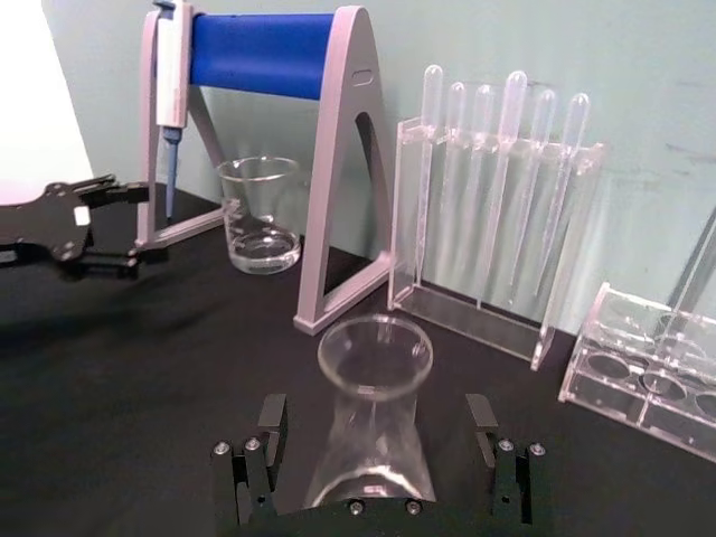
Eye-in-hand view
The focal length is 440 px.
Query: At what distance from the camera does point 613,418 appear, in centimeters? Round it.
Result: 33 cm or so.
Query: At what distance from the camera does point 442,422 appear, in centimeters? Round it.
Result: 33 cm or so.
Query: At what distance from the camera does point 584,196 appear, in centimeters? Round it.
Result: 32 cm or so.
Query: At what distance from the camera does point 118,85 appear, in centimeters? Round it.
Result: 78 cm or so.
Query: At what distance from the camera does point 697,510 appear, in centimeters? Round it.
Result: 27 cm or so.
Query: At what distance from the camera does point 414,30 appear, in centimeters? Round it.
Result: 41 cm or so.
